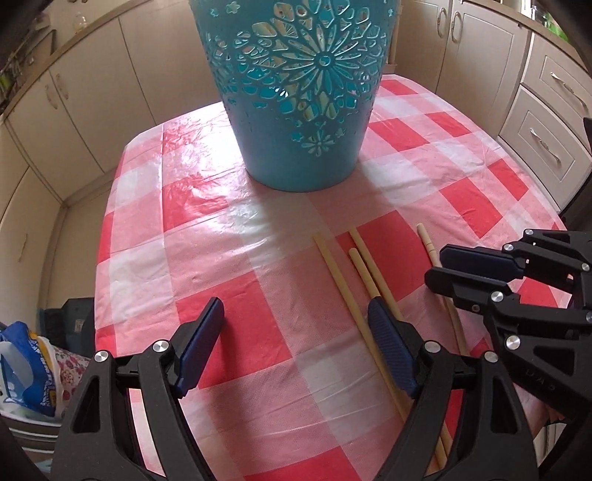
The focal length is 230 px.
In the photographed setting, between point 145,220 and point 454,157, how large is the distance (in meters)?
0.316

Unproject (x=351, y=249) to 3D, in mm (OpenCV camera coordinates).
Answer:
(37, 6, 144)

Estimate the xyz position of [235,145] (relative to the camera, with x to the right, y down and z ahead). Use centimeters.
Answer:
(-5.8, -9.4, 20.7)

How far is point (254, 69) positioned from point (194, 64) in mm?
890

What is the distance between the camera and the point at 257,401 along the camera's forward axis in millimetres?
97

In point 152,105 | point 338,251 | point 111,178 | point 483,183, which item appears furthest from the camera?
point 111,178

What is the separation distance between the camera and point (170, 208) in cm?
16.8

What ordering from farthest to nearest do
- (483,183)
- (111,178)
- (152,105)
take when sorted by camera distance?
(111,178) > (152,105) > (483,183)

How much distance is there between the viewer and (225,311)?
0.126 meters

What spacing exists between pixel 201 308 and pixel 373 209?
0.137 m

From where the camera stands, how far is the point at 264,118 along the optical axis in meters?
0.113

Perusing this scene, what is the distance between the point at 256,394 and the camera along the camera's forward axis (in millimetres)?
99

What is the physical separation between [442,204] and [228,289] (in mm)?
179

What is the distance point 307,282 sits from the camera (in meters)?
0.134

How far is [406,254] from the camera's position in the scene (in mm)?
142

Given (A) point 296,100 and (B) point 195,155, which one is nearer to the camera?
(A) point 296,100

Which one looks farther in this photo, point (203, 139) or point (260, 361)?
point (203, 139)

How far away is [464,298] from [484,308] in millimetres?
13

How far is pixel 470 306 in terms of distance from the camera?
0.285 feet

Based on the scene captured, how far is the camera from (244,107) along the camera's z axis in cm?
10.9

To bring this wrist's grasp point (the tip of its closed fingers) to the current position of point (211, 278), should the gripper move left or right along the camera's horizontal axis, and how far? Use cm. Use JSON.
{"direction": "left", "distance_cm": 5.3}

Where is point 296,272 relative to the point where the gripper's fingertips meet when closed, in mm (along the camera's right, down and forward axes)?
(1, -15, 8)

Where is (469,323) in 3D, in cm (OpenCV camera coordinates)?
(11.6, 5.6, 11.1)

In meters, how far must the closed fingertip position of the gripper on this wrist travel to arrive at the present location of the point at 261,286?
0.021

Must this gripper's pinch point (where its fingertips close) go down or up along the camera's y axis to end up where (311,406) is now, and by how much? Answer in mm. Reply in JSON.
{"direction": "down", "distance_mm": 52}

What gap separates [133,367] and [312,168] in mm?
147

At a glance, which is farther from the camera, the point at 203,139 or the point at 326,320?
the point at 203,139
